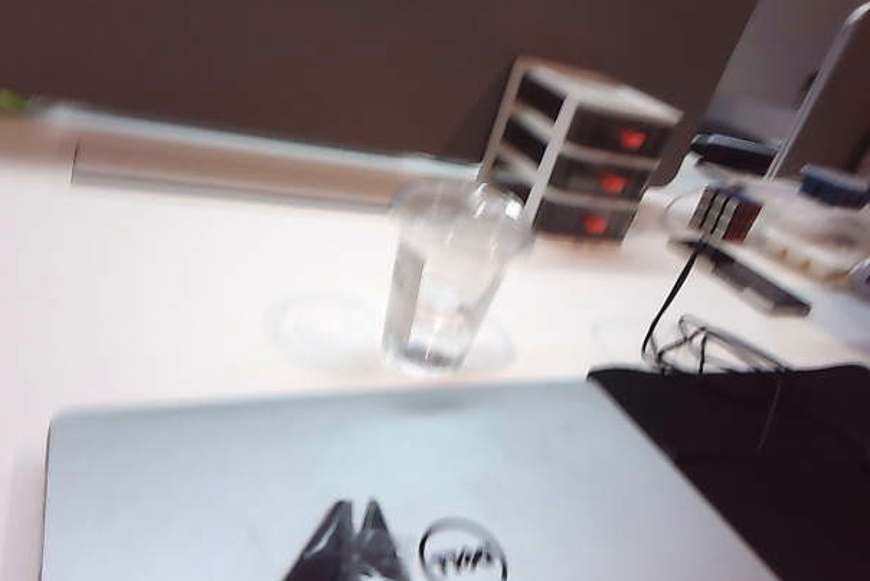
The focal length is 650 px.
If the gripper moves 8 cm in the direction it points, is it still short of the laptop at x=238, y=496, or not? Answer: Yes.
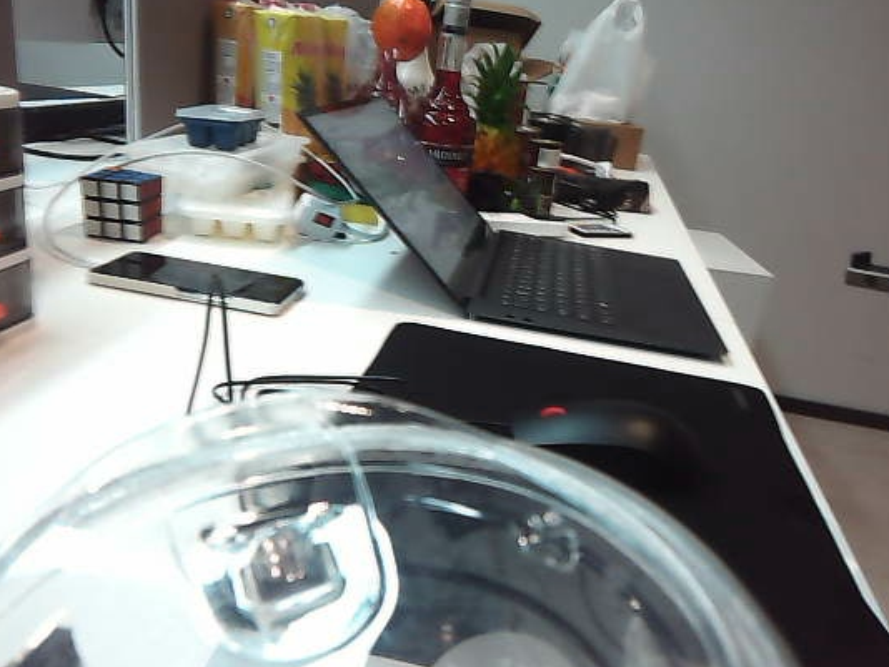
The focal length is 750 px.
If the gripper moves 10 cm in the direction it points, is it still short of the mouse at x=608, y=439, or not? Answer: Yes.
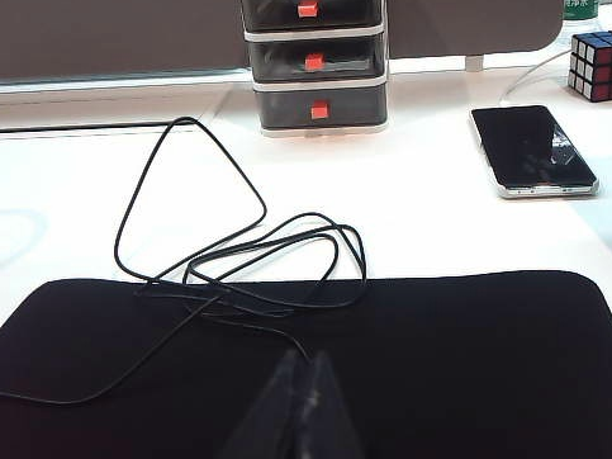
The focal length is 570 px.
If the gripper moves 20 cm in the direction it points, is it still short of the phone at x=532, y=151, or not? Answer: Yes.
